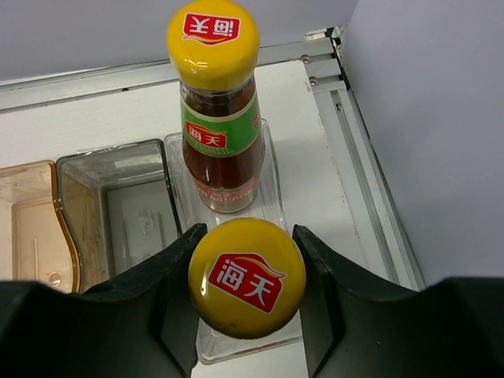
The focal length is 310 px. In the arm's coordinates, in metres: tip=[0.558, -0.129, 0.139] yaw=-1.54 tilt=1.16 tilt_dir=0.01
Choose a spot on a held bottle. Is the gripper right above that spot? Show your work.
Held bottle: pixel (246, 287)
Spot straight below the gripper: (244, 255)
Error right in the picture ≈ -0.003 m
Error up in the picture ≈ -0.025 m
Picture right, in the arm's axes = (cos(yaw), sin(yaw)) = (cos(-1.54), sin(-1.54)) = (0.031, -1.000)
Picture up, in the arm's axes = (-sin(yaw), cos(yaw)) = (1.000, 0.031)
Move = error right * picture right + error up * picture up = -0.003 * (0.031, -1.000) + (-0.025) * (1.000, 0.031) = (-0.025, 0.002) m
Target = tip + move = (0.558, -0.129) + (-0.025, 0.002) = (0.533, -0.127) m
Distance to move = sqrt((-0.025)^2 + 0.002^2) = 0.025 m
Lined up (within 0.02 m)? 0.025 >= 0.02, so no
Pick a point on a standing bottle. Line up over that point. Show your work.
Standing bottle: pixel (222, 150)
Spot straight below the gripper: (244, 255)
Error right in the picture ≈ -0.014 m
Error up in the picture ≈ 0.039 m
Picture right, in the arm's axes = (cos(yaw), sin(yaw)) = (cos(-1.54), sin(-1.54)) = (0.031, -1.000)
Picture up, in the arm's axes = (-sin(yaw), cos(yaw)) = (1.000, 0.031)
Move = error right * picture right + error up * picture up = -0.014 * (0.031, -1.000) + 0.039 * (1.000, 0.031) = (0.039, 0.015) m
Target = tip + move = (0.558, -0.129) + (0.039, 0.015) = (0.597, -0.114) m
Distance to move = sqrt(0.039^2 + 0.015^2) = 0.042 m
Lined up already (within 0.02 m)? 0.042 >= 0.02, so no
